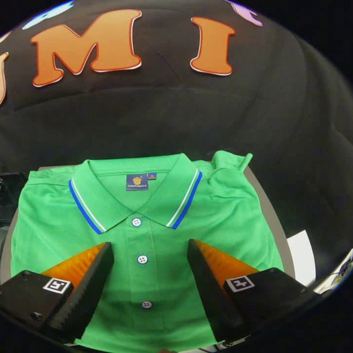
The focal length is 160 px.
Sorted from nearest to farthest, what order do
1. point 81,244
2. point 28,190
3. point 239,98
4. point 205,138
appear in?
point 81,244 → point 28,190 → point 239,98 → point 205,138

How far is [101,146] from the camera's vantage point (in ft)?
1.917

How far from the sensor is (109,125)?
0.521 meters

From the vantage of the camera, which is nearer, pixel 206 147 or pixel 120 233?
pixel 120 233

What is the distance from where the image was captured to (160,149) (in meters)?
0.659

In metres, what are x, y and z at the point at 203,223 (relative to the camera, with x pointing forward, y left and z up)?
(0.179, -0.033, -0.063)

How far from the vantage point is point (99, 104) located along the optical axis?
1.456 ft

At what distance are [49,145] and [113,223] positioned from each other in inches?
24.12

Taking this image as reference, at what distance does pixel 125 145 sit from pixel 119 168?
16.61 inches

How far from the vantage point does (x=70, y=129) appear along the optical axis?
485 millimetres

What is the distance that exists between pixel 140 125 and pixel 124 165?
387 mm

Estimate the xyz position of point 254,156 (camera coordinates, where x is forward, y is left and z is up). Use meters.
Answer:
(0.784, -0.430, 0.127)

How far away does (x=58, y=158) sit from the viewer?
565 millimetres

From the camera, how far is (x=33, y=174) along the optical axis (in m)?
0.182

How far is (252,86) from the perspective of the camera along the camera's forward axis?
47.9 centimetres

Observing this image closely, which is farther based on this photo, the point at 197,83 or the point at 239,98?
the point at 239,98
